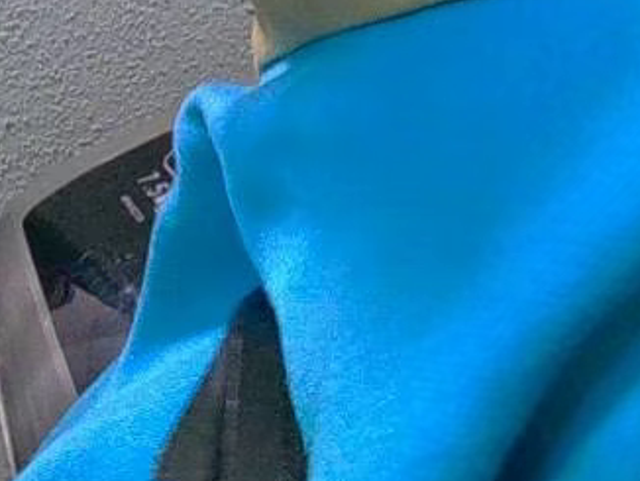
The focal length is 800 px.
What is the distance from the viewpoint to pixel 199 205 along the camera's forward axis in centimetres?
10.2

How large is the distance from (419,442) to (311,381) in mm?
12

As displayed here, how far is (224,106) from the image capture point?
0.095 metres

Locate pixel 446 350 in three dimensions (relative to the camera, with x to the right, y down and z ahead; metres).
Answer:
(0.010, 0.009, 0.064)

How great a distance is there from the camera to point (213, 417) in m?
0.074

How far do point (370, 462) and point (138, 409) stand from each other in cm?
4.9

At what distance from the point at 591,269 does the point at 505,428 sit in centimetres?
1.4

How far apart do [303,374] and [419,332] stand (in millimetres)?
13

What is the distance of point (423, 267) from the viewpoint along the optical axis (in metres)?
0.067

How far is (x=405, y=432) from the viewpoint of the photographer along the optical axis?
64mm

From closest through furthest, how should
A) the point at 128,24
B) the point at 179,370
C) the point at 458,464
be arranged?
the point at 458,464
the point at 179,370
the point at 128,24

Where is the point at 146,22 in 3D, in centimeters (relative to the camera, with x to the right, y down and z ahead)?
(-10.4, -13.0, 45.9)

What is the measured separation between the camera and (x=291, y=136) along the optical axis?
83mm

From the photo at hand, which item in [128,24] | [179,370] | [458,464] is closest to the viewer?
[458,464]

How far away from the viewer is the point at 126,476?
0.325ft

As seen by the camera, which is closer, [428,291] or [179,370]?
[428,291]

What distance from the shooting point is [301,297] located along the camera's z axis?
7.6 cm

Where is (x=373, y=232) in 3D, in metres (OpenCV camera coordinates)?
(0.005, -0.001, 0.071)

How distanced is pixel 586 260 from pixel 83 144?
44.6 centimetres

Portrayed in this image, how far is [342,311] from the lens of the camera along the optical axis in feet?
0.233

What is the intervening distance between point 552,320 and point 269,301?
3.1 centimetres

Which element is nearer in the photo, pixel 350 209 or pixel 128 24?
pixel 350 209
